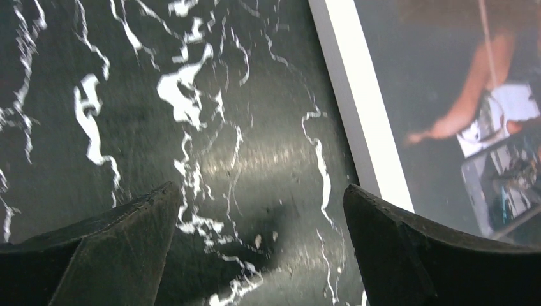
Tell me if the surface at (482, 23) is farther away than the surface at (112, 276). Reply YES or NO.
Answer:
YES
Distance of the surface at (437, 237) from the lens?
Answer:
7.6 centimeters
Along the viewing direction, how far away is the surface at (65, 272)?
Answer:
6.5 centimeters
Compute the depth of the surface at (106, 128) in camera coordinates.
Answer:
16.0 centimeters
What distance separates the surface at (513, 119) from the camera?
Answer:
25.2 centimeters
